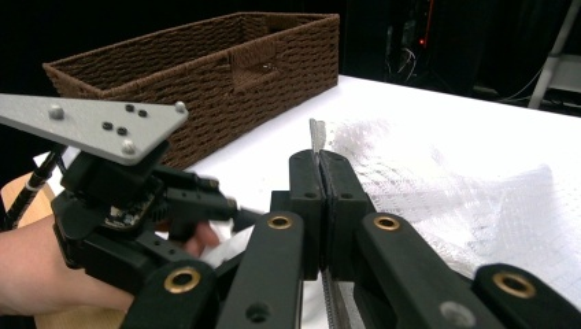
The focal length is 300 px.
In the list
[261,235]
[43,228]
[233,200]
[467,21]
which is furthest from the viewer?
[467,21]

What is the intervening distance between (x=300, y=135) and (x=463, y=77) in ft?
4.72

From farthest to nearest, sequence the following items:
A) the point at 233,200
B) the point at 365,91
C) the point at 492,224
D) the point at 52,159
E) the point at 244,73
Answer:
the point at 365,91 → the point at 244,73 → the point at 492,224 → the point at 233,200 → the point at 52,159

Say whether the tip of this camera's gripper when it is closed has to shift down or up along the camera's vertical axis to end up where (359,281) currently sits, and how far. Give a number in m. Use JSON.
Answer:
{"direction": "down", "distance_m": 0.023}

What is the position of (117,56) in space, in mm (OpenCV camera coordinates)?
(-291, -181, 498)

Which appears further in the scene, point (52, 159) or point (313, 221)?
point (52, 159)

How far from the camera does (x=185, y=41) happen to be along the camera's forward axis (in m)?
0.58

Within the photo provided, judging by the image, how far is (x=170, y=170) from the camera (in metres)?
0.21

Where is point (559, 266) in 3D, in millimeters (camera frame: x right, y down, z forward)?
(194, 74, 213)

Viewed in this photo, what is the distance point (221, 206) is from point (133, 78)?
43.2cm

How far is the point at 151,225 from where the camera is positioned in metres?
0.18

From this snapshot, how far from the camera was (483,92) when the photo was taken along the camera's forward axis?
5.212ft

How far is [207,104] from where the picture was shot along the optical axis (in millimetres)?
364

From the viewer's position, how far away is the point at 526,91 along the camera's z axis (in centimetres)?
140.6

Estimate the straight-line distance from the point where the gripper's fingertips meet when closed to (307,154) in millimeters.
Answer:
13

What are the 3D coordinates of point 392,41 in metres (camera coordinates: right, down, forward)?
(0.589, -0.703, 1.704)

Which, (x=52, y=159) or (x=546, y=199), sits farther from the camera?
(x=546, y=199)

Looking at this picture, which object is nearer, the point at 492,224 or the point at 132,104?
the point at 132,104

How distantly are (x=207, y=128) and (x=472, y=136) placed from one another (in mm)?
325

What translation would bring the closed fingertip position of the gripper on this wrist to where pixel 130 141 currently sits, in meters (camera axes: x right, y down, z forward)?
(-0.084, -0.017, 0.029)

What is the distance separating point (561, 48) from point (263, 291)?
65.82 inches

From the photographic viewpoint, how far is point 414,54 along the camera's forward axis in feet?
5.72

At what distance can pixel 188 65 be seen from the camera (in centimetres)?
33.1

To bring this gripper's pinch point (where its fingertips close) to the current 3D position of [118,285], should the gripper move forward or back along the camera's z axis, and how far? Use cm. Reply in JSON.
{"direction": "forward", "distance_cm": 3.7}

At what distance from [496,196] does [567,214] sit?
5.3 centimetres

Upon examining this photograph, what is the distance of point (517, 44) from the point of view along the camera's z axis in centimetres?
138.3

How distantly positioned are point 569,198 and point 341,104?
29.5 centimetres
